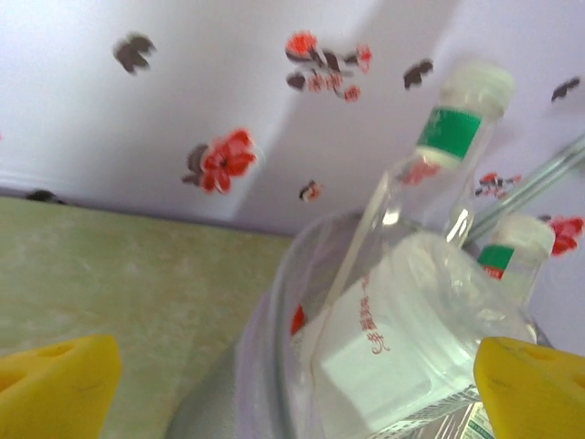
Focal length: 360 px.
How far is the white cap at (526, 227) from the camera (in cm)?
27.9
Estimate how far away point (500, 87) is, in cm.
20.6
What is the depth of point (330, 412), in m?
0.157
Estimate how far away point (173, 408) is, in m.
0.372
